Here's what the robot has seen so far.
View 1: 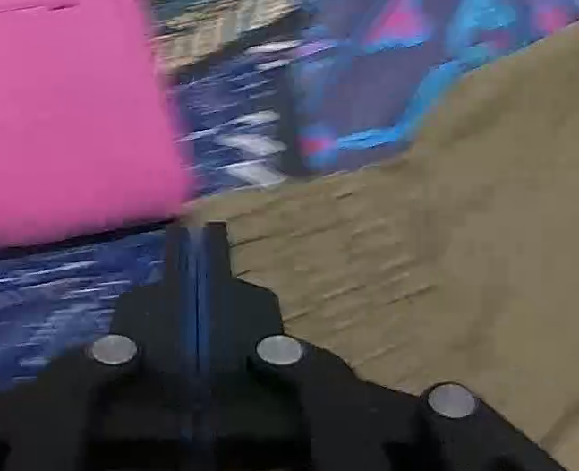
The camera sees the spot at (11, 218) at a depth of 16.7 cm.
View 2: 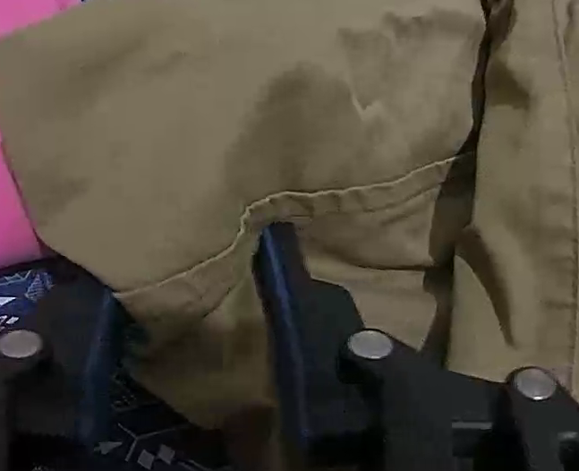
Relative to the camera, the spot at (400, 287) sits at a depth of 13.8 cm.
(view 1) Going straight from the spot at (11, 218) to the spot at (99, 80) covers 6.4 cm.
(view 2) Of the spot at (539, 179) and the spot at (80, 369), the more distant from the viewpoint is the spot at (539, 179).
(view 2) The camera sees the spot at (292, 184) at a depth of 11.7 cm.
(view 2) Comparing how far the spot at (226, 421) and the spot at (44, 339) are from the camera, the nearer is the spot at (44, 339).
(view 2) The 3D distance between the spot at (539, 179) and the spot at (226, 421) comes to 9.5 cm.
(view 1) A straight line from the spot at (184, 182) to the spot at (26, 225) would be 5.6 cm long.
